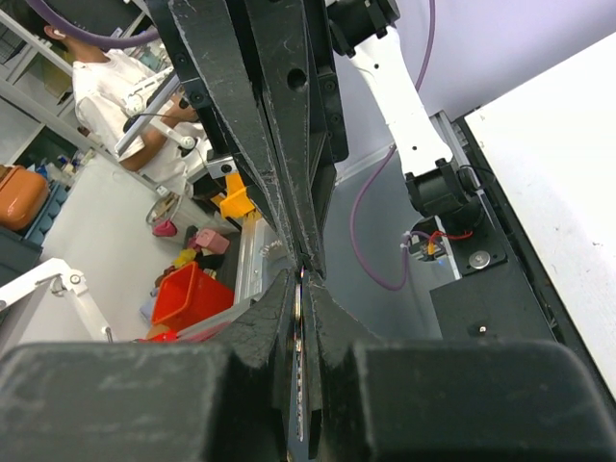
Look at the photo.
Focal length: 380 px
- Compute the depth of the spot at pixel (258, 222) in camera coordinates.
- approx. 1011 millimeters
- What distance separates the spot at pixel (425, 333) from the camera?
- approx. 558 millimeters
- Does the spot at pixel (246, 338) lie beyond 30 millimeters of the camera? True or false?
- true
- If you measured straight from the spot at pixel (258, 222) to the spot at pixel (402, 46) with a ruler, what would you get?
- approx. 542 millimeters
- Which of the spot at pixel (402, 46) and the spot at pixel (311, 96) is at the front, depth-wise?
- the spot at pixel (311, 96)
